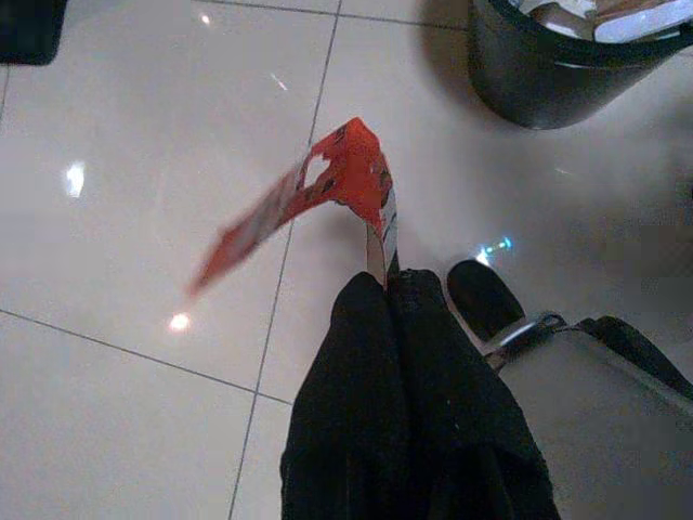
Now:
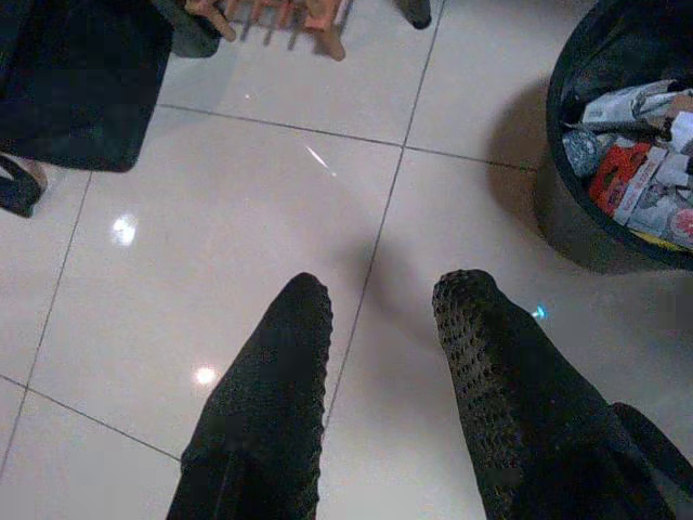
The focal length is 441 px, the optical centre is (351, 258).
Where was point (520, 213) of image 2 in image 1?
[456, 79]
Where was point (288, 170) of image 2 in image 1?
[219, 51]
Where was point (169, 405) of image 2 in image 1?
[112, 305]
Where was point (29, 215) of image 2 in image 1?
out of view
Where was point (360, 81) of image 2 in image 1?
out of view
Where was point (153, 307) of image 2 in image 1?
[88, 206]
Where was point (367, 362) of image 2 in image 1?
[309, 242]
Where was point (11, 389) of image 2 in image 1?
out of view
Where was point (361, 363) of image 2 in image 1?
[302, 243]
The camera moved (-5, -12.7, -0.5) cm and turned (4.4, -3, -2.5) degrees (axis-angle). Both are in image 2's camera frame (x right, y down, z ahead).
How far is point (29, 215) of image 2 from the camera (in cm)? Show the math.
In image 1: out of view, so can't triangulate
Depth by eye ≈ 78.3 cm
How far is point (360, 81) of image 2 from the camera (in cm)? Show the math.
In image 1: out of view, so can't triangulate
Depth by eye ≈ 65.5 cm
